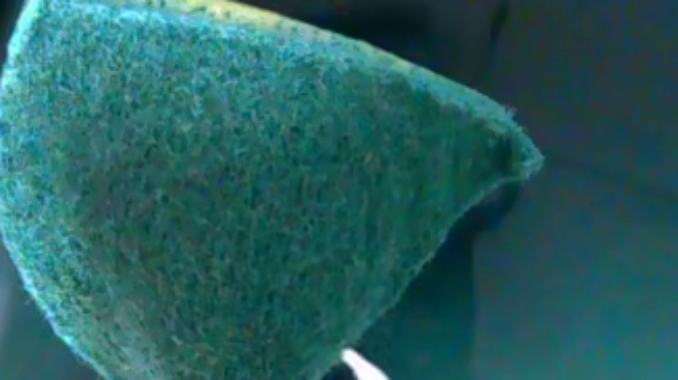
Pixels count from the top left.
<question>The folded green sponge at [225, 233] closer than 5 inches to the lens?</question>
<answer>Yes.</answer>
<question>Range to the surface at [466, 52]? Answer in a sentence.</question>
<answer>It's about 5 inches away.</answer>
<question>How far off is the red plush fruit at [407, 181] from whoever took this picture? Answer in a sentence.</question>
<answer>There isn't a red plush fruit in this view.</answer>
